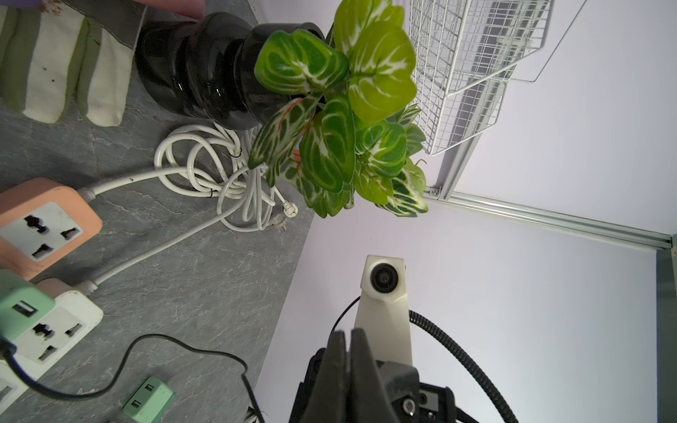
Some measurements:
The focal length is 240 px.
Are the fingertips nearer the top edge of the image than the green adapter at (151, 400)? Yep.
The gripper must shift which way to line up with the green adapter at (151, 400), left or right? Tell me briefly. Looks like left.
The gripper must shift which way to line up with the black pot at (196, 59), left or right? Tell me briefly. Looks like left.
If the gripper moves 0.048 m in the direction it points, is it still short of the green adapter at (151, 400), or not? yep
